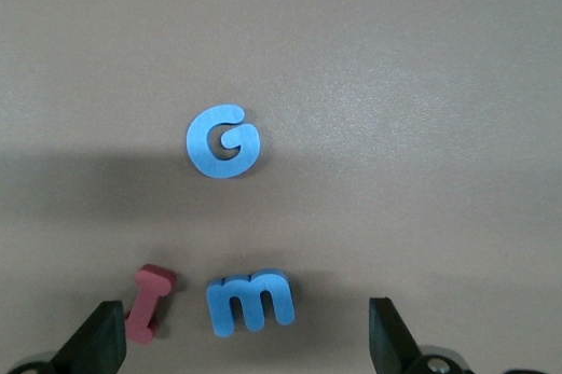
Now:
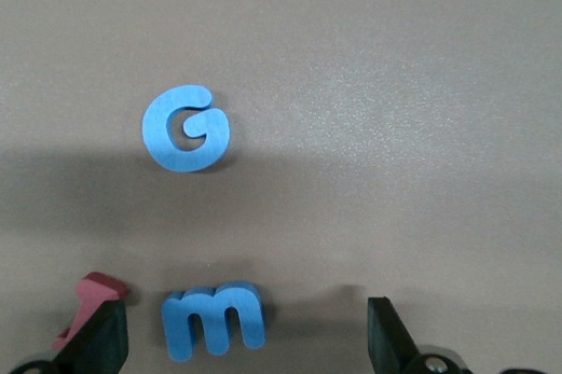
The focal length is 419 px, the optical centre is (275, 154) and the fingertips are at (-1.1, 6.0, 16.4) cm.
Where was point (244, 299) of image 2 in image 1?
[276, 283]
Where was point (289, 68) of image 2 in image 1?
[308, 86]
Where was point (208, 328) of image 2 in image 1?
[246, 308]
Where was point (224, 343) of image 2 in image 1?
[260, 320]
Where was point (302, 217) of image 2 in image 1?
[322, 213]
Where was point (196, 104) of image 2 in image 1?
[231, 120]
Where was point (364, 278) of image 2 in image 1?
[376, 264]
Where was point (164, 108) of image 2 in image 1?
[204, 124]
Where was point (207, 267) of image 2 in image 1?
[243, 257]
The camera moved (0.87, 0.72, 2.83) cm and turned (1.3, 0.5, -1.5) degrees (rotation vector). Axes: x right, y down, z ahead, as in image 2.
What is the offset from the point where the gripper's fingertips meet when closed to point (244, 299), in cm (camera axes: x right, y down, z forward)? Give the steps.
In image 1: (276, 283)
Lens distortion: small
Corrected for the turn = (276, 283) rotated by (-1.3, -0.5, 1.5) degrees = (269, 293)
Shift in x = 269 - 244 = 25 px
Pixels from centre = 269 - 275 = -6 px
Depth = (focal length · move right - pixels from centre · move ahead) / shift = (419 · 0.87 - (-6) · 2.83) / 25 = (364.53 - (-16.98)) / 25 = 381.51 / 25 = 15.3 cm
Right of the camera = (x - centre x) · depth / focal length = (244 - 275) · 15.3 / 419 = -1.1 cm
Down from the camera = (y - centre y) · depth / focal length = (299 - 154) · 15.3 / 419 = 5.3 cm
Offset = (right, down, depth) - fingertips = (-1.1, 5.3, 15.3) - (-1.1, 6.0, 16.4) = (0.0, -0.7, -1.1) cm
Is that point where the fingertips would close? yes
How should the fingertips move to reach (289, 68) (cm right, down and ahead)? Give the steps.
In image 1: (308, 86)
Lens distortion: small
Corrected for the turn = (308, 86) rotated by (-1.3, -0.5, 1.5) degrees = (306, 97)
Shift in y = 97 - 68 = 29 px
Pixels from centre = 97 - 154 = -57 px
Depth = (focal length · move down - pixels from centre · move ahead) / shift = (419 · 0.72 - (-57) · 2.83) / 29 = (301.68 - (-161.31)) / 29 = 462.99 / 29 = 16.0 cm
Right of the camera = (x - centre x) · depth / focal length = (289 - 275) · 16.0 / 419 = 0.5 cm
Down from the camera = (y - centre y) · depth / focal length = (68 - 154) · 16.0 / 419 = -3.3 cm
Offset = (right, down, depth) - fingertips = (0.5, -3.3, 16.0) - (-1.1, 6.0, 16.4) = (1.6, -9.3, -0.4) cm
Is that point where the fingertips would close? no
